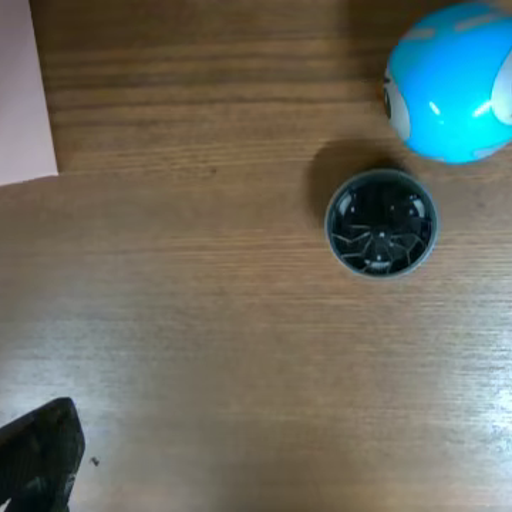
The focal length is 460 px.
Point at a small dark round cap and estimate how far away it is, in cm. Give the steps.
Pixel: (381, 225)
Edges: (329, 240), (433, 206)
Apparent size = sqrt((433 - 329)^2 + (240 - 206)^2) = 109 px
Real size ≈ 5.0 cm
Depth = focal length * real size / apparent size = 460 * 5.0 / 109 = 21.1 cm
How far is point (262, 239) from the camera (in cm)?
24.9
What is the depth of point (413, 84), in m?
0.172
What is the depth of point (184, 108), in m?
0.234
